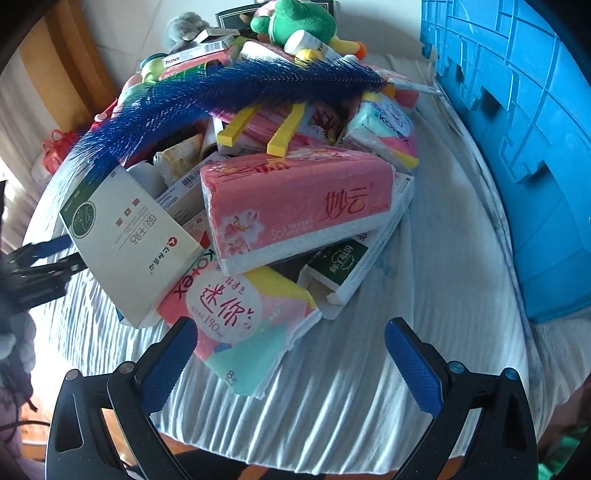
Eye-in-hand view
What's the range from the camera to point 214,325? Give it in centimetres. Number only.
11.0
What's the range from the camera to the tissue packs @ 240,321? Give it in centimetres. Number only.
11.2
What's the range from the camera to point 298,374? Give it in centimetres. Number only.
13.8
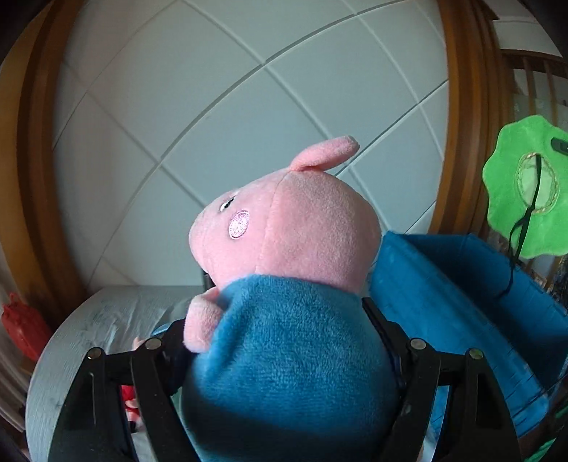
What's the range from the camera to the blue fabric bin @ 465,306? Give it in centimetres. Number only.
28.4
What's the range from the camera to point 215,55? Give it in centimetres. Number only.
50.6
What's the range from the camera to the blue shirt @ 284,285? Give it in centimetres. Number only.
8.4
